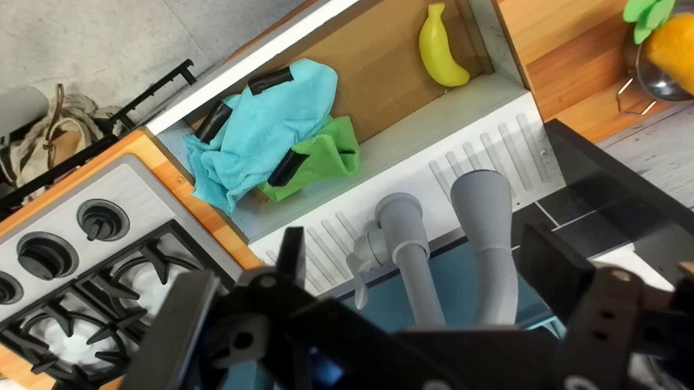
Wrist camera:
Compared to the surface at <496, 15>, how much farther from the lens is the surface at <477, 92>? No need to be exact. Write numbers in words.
Eighty-eight millimetres
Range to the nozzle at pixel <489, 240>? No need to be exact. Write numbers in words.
Two hundred nineteen millimetres
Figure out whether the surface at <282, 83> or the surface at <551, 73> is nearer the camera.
The surface at <551, 73>
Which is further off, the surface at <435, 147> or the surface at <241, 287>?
The surface at <435, 147>
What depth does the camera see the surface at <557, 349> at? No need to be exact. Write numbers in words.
Seventy-eight millimetres
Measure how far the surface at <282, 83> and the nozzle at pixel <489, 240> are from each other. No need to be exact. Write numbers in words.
Two hundred ninety-three millimetres
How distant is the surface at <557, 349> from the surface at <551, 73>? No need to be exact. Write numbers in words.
Three hundred thirty-four millimetres
